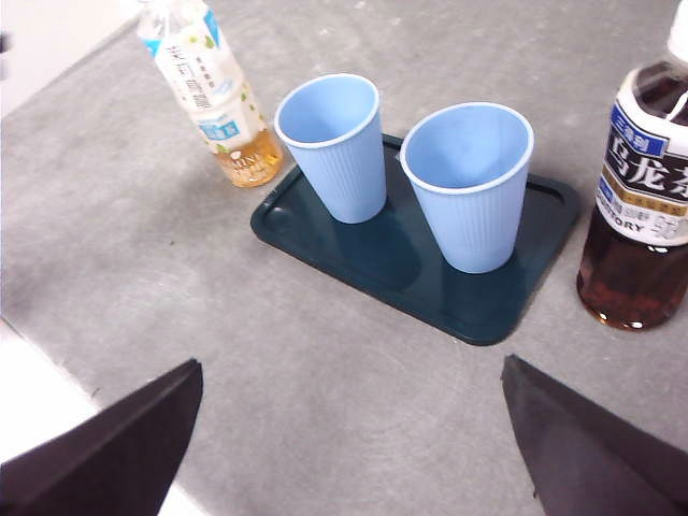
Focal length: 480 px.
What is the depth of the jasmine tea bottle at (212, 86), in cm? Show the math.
Physical size: about 6.4 cm
Opposite edges: (181, 105), (242, 70)
Size in pixels = sqrt((242 - 181)^2 + (105 - 70)^2) = 70 px
Depth = focal length * physical size / size in pixels = 480 * 6.4 / 70 = 43.9 cm
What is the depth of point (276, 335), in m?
0.393
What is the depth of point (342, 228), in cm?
43.9
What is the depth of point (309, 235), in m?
0.443
